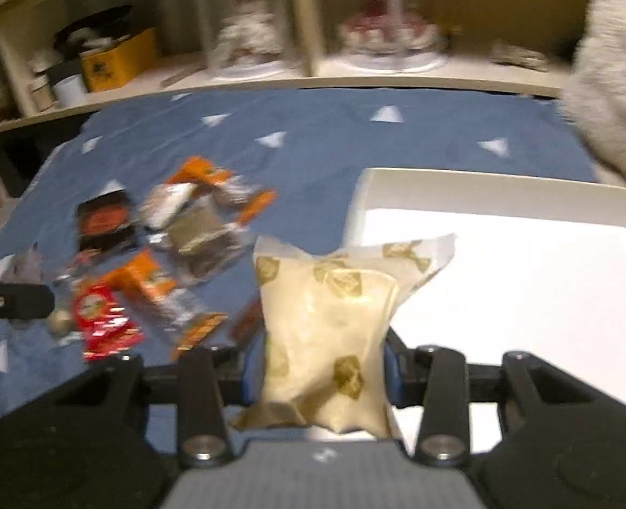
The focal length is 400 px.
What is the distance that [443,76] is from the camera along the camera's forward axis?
1.896 ft

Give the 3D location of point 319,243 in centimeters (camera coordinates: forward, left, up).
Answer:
(40.5, -0.6, 1.1)

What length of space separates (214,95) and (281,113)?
0.143 meters

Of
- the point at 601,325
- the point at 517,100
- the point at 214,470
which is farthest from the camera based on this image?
the point at 517,100

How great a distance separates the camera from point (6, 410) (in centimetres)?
28.6

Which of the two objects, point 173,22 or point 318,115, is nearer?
point 318,115

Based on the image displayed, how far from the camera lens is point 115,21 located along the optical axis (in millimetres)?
736

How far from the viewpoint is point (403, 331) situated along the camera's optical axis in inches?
12.84

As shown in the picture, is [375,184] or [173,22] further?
[173,22]

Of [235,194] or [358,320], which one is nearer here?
[358,320]

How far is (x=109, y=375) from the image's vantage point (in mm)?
82

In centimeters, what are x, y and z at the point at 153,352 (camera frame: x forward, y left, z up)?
(33.8, 14.4, -8.9)

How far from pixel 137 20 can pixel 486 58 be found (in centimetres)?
83.6

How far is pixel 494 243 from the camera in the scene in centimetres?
37.2

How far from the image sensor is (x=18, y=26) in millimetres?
633

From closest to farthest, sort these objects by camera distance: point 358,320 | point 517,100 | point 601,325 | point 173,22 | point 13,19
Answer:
1. point 358,320
2. point 601,325
3. point 517,100
4. point 13,19
5. point 173,22

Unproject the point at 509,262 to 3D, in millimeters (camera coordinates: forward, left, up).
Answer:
(354, -188, -9)

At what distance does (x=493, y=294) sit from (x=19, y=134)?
1.128 m

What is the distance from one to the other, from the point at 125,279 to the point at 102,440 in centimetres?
34.3

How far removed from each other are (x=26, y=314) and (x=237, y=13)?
63.0cm

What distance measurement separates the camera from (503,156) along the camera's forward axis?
0.447 m

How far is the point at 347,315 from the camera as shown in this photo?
0.445 feet

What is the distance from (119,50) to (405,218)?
711 millimetres
